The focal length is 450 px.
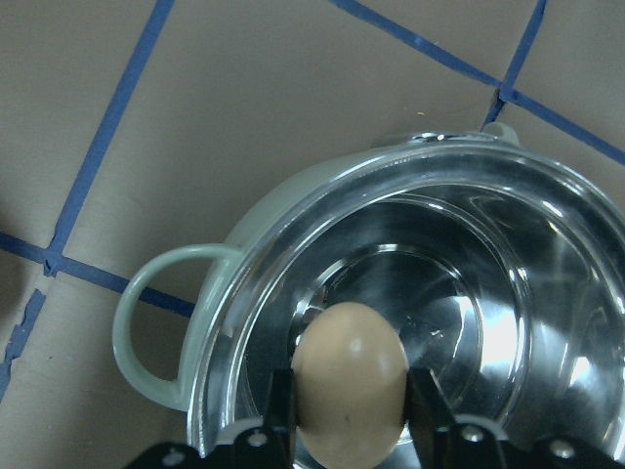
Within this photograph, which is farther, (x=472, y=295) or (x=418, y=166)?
(x=472, y=295)

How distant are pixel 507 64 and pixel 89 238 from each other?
0.292m

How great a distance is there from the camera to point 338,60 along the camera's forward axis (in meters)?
0.287

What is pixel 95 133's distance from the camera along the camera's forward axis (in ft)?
0.865

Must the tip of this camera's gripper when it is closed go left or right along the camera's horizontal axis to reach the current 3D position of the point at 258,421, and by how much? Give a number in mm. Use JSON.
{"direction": "left", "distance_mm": 28}

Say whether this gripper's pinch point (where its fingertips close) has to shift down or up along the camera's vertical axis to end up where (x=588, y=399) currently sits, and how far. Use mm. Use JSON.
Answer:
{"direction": "down", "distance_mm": 33}

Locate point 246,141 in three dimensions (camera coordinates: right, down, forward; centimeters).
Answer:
(-4.3, -5.7, 27.9)

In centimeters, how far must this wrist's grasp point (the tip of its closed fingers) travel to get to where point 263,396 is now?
7.5

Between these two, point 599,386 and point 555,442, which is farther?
point 599,386

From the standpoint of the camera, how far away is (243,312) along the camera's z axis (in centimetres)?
17.9

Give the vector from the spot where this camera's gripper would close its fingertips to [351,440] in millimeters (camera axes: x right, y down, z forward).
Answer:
(0, 11, -9)

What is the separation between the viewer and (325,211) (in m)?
0.184

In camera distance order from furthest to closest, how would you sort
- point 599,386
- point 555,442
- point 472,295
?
point 472,295 > point 599,386 > point 555,442

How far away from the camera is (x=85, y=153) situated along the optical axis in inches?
10.37

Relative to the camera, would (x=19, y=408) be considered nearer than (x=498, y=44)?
Yes

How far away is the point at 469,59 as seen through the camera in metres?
0.302

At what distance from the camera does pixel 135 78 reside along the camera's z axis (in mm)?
266

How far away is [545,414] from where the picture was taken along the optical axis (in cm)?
26.0

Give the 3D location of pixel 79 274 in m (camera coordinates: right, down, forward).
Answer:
(-0.140, 0.024, 0.267)

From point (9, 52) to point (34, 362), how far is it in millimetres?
179

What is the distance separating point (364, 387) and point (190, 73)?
0.693 ft

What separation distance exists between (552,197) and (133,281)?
0.222 meters

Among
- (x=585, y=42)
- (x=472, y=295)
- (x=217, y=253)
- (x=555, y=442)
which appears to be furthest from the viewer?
(x=585, y=42)

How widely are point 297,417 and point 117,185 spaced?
0.183 meters

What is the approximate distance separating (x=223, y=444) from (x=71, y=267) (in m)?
0.198

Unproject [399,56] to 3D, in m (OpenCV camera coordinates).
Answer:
(0.054, -0.116, 0.294)

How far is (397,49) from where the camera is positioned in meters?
0.293
